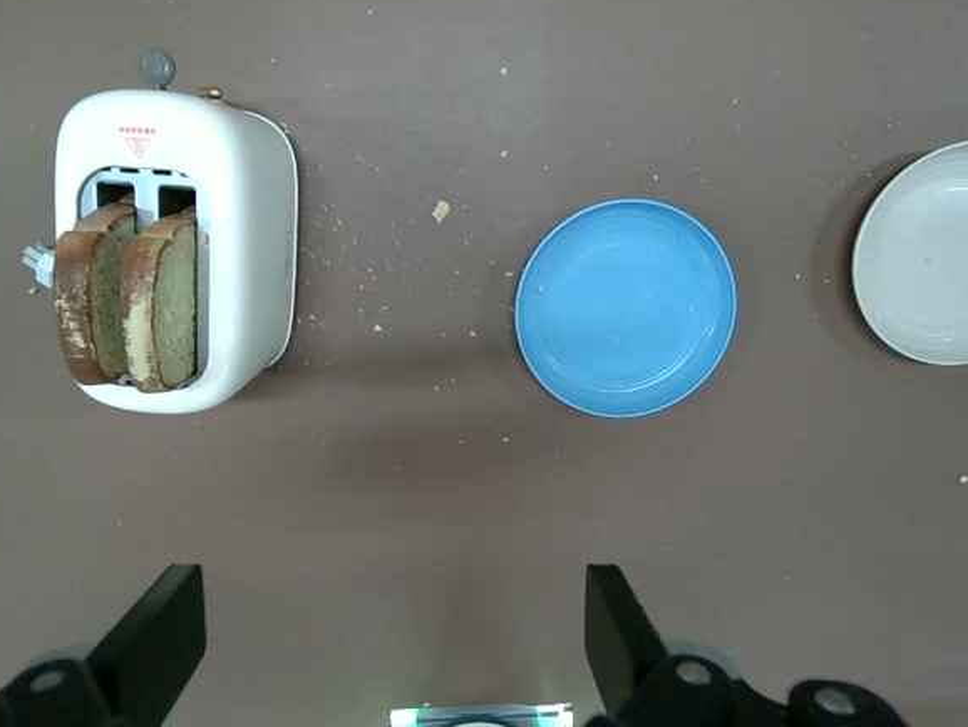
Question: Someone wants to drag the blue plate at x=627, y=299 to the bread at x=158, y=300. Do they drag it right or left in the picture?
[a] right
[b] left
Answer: [b] left

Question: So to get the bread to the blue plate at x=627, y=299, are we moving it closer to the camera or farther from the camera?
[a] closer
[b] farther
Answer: [b] farther

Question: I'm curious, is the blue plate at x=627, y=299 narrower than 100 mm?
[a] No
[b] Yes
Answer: [a] No

